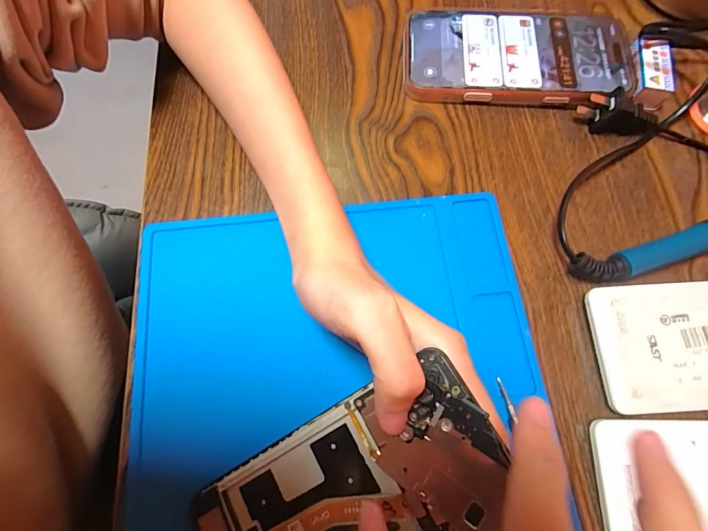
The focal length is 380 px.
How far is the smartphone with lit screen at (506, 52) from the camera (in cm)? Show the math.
Edges: (404, 56), (633, 63)
Physical size: about 17.2 cm
Apparent size = sqrt((633 - 404)^2 + (63 - 56)^2) = 229 px
Depth = focal length * physical size / apparent size = 380 * 17.2 / 229 = 28.5 cm
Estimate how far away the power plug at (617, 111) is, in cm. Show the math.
Edges: (578, 118), (657, 118)
Physical size: about 5.5 cm
Apparent size = 657 - 578 = 79 px
Depth = focal length * physical size / apparent size = 380 * 5.5 / 79 = 26.5 cm
